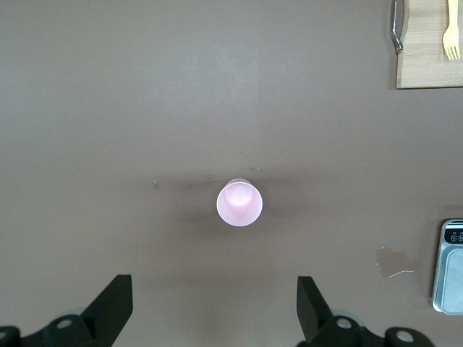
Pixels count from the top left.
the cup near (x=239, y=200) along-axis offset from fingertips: 38.3 cm
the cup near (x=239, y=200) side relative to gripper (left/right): right
